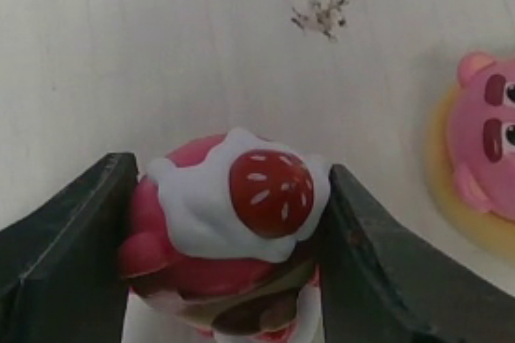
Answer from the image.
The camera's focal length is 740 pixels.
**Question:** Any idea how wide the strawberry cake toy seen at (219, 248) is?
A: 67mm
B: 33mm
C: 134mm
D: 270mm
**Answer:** B

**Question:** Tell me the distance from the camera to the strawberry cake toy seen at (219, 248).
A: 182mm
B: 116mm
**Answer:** B

